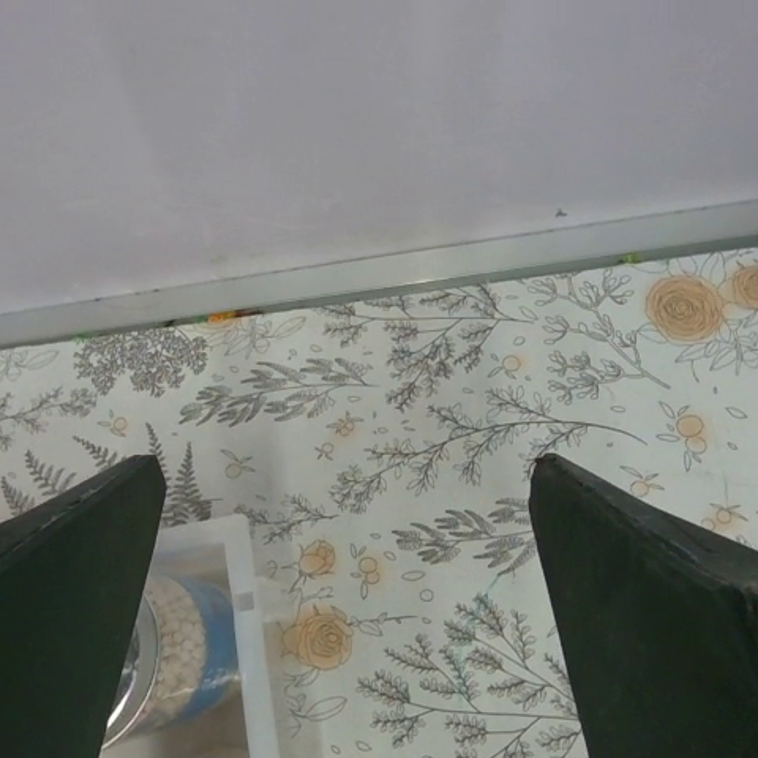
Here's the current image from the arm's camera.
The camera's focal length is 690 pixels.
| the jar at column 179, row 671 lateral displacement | left by 56 mm |
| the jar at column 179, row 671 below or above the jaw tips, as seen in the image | below |
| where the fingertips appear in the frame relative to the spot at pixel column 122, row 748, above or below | above |
